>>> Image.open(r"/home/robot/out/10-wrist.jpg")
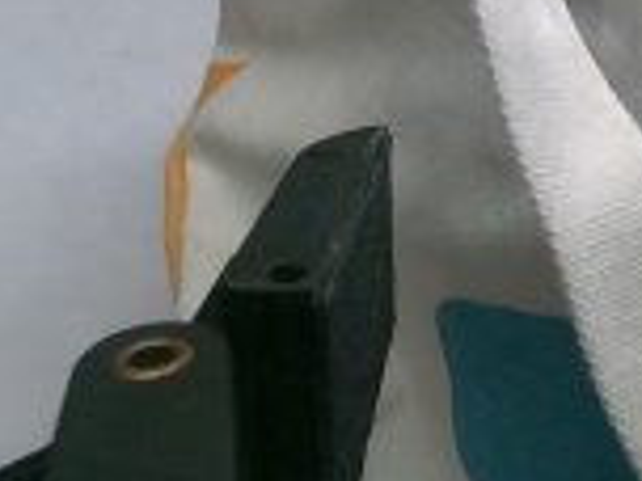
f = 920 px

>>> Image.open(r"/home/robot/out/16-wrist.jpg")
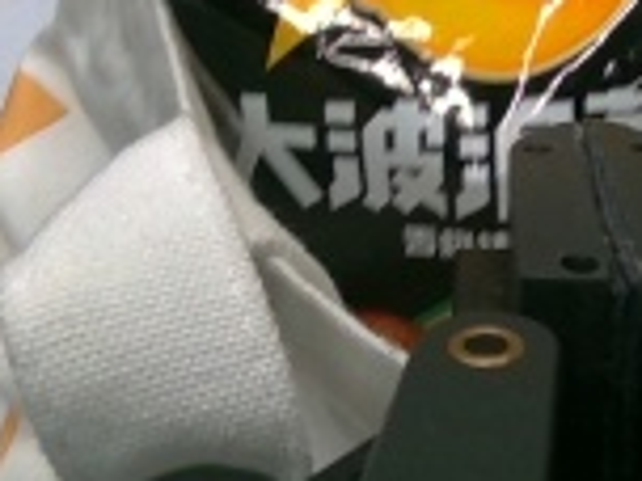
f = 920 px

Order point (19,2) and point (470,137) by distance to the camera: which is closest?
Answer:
Point (470,137).
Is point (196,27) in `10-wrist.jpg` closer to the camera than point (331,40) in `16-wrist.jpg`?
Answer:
No.
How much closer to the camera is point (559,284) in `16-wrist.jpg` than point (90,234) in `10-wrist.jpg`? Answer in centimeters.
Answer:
23.5 centimetres.
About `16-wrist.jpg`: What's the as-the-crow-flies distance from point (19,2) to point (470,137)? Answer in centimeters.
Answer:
32.1 centimetres.
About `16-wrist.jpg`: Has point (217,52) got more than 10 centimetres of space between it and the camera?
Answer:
Yes.
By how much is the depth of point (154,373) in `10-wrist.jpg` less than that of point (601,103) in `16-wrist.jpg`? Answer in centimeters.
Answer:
8.2 centimetres.
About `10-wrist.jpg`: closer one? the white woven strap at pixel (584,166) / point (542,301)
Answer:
The white woven strap at pixel (584,166).
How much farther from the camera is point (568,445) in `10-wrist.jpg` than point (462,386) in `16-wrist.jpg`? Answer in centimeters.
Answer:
9.5 centimetres.
